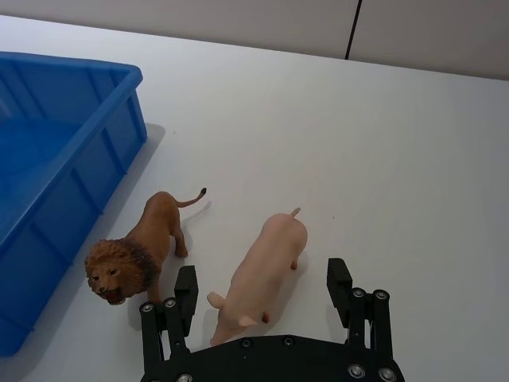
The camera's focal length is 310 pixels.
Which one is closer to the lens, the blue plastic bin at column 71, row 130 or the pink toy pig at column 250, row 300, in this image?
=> The pink toy pig.
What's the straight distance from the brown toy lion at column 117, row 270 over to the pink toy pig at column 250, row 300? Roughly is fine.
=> 7 cm.
